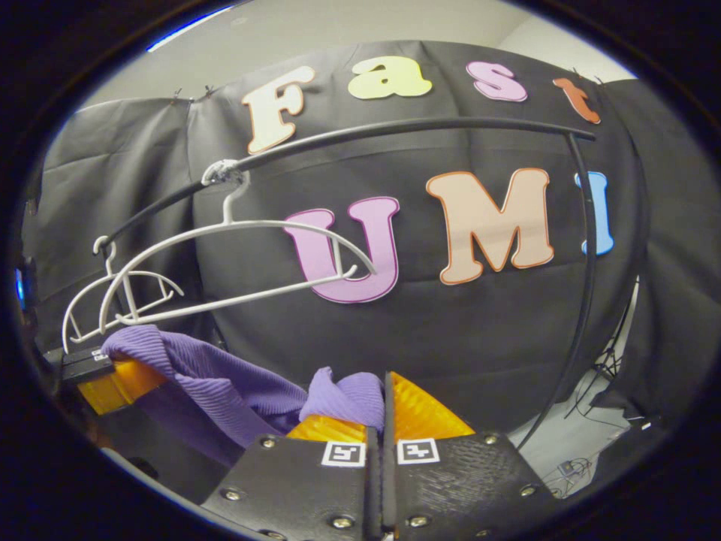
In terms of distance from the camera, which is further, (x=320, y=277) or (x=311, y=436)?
(x=320, y=277)

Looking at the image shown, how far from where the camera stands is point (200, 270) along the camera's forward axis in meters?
0.649

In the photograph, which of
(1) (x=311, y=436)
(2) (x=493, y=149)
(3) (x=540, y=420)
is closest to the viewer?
(1) (x=311, y=436)

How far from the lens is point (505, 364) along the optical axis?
61.4cm

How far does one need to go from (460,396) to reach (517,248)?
581 mm

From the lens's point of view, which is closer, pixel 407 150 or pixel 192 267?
pixel 407 150

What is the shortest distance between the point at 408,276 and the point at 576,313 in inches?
23.56

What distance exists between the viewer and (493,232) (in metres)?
0.520

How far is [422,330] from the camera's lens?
63.7 cm

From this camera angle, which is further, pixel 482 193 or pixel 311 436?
pixel 482 193

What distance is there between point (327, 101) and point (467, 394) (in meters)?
1.155

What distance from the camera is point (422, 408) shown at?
91mm

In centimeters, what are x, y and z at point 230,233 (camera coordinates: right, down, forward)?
(-39.4, -12.8, 64.0)

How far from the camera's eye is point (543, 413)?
1.107ft

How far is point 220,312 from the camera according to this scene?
26.46 inches

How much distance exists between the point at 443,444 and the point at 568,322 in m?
0.817

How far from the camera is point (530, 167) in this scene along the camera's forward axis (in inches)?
18.10

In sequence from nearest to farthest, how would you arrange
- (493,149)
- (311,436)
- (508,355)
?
(311,436) → (493,149) → (508,355)

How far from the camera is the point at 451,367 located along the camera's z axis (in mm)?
647

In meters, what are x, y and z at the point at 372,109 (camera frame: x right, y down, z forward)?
(0.022, -0.509, 0.525)

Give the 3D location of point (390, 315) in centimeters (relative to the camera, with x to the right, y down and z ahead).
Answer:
(8.1, 13.9, 64.3)

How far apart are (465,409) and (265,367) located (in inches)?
28.91

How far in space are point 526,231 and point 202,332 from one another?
39.50 inches
